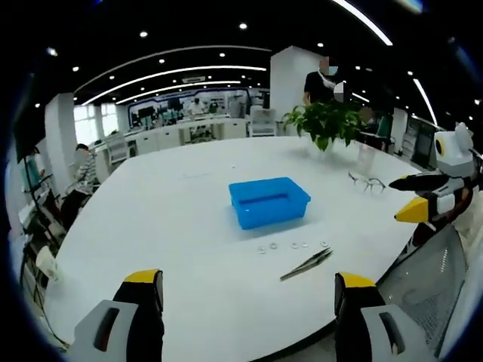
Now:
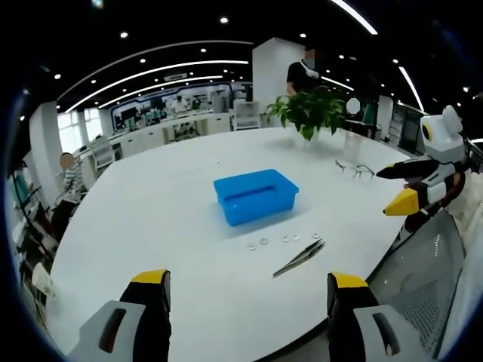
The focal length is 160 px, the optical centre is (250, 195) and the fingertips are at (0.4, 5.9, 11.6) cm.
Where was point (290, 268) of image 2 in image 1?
[297, 273]
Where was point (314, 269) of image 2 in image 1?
[320, 276]
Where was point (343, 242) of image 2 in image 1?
[352, 252]
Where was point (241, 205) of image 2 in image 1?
[253, 210]
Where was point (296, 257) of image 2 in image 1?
[304, 263]
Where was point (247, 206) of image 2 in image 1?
[259, 211]
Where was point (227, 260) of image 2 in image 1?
[237, 262]
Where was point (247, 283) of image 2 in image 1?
[255, 285]
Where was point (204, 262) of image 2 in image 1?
[213, 262]
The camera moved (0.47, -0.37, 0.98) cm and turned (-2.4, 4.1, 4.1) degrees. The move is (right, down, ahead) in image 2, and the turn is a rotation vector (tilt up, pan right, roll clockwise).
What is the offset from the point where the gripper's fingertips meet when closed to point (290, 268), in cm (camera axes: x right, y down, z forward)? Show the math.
Match in image 1: (297, 273)
Lens distortion: too large to triangulate
Depth by eye ≈ 23.7 cm
Right of the camera ≈ 6.5 cm
Down from the camera ≈ 12.0 cm
From the fingertips = (right, down, depth) - fingertips = (6.5, 12.0, 23.7) - (0.4, 5.9, 11.6) = (6.1, 6.1, 12.1) cm
Would the fingertips close on that exact spot? no
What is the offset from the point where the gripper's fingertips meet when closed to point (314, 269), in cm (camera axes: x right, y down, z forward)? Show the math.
Match in image 1: (320, 276)
Lens distortion: too large to triangulate
Depth by eye ≈ 22.9 cm
Right of the camera ≈ 10.6 cm
Down from the camera ≈ 12.3 cm
From the fingertips = (right, down, depth) - fingertips = (10.6, 12.3, 22.9) - (0.4, 5.9, 11.6) = (10.2, 6.4, 11.3) cm
Would the fingertips close on that exact spot? no
